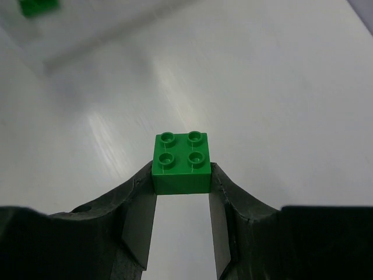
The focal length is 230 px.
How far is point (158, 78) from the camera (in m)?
0.381
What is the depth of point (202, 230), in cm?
34.3
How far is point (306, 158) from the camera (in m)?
0.355
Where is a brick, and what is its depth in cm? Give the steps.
Position in the image: (181, 164)
Endpoints: (180, 133), (181, 194)
Apparent span = √((181 - 180)² + (194 - 133)²) = 61 px
Physical span ≈ 3.7 cm
Distance = focal length × physical span / apparent span = 230 × 3.7 / 61 = 14.0 cm
